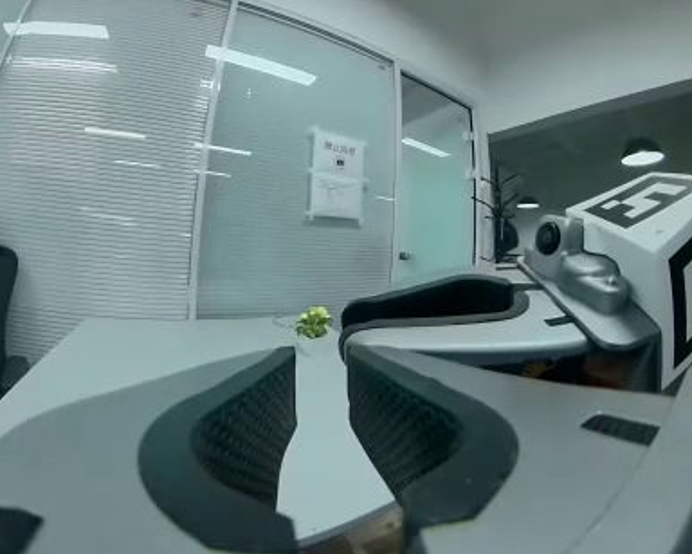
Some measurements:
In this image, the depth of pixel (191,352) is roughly 76 cm.
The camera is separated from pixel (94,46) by 60 cm.
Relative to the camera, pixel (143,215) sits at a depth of 90 cm.
